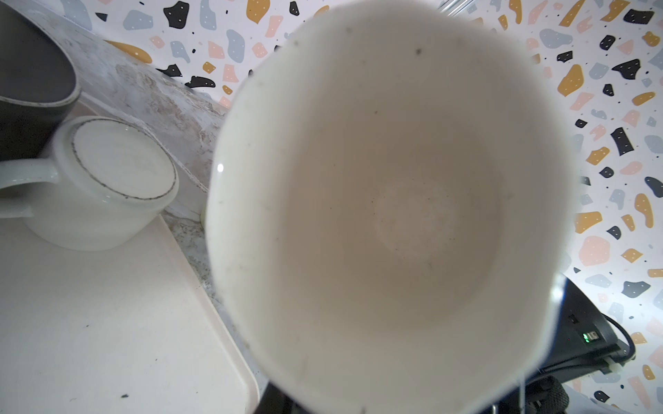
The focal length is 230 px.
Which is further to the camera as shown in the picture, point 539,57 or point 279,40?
point 539,57

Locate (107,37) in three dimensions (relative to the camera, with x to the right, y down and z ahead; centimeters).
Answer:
(-31.8, -24.2, 33.6)

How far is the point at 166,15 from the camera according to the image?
0.349m

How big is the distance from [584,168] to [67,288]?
0.851 metres

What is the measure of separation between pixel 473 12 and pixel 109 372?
88.6 centimetres

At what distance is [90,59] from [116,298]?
28.0 centimetres

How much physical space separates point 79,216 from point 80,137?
52mm

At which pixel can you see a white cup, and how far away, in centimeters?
(122, 161), 17.8 centimeters

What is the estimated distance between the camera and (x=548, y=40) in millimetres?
529

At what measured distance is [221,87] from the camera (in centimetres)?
48.9

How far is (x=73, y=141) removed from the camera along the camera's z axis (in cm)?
15.6

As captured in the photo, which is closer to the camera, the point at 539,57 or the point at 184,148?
the point at 184,148

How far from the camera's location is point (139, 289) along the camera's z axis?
22.3 centimetres

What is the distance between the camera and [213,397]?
0.238 metres

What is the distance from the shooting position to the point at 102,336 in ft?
0.615

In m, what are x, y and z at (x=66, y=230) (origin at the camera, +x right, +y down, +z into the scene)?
(-0.200, 0.011, 0.178)

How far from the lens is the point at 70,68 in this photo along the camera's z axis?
16.2 cm

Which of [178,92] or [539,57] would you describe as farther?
[539,57]
